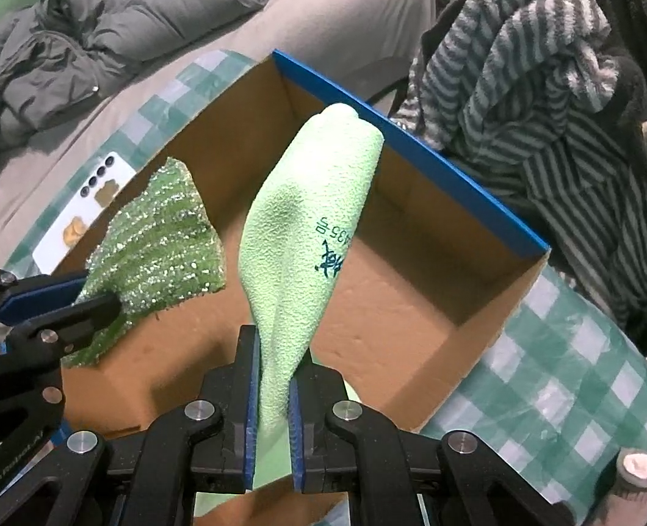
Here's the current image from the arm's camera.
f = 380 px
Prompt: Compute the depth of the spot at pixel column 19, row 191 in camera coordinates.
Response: 69.5 cm.

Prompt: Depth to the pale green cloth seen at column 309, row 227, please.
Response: 10.9 cm.

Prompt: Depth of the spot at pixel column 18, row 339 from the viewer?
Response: 10.3 cm.

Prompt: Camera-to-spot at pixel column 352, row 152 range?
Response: 11.4 cm.

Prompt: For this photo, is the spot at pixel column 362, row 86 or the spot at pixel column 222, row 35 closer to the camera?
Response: The spot at pixel column 362, row 86.

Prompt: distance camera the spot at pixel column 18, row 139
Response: 69.8 cm.

